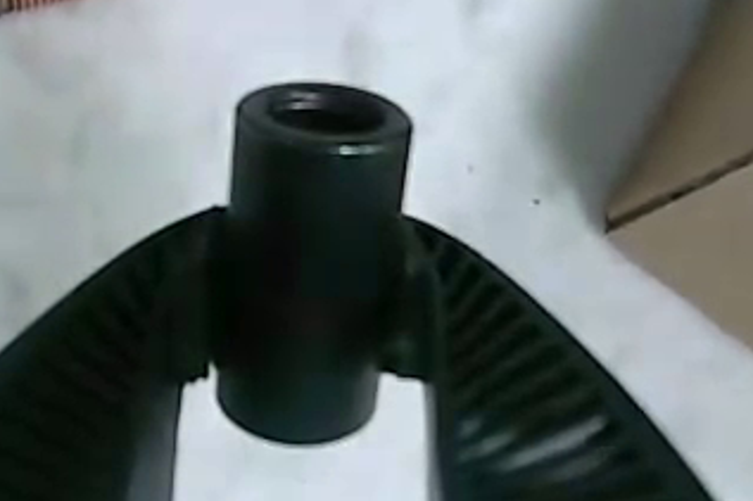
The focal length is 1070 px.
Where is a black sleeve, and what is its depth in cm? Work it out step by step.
Position in the image: (307, 262)
Edges: (317, 84), (317, 445)
Size in the image = 445 - 84 = 361 px
Real size ~ 4.2 cm
Depth = focal length * real size / size in the image = 1070 * 4.2 / 361 = 12.4 cm
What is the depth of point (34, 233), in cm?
17.3
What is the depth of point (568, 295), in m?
0.196
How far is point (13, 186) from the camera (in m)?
0.175
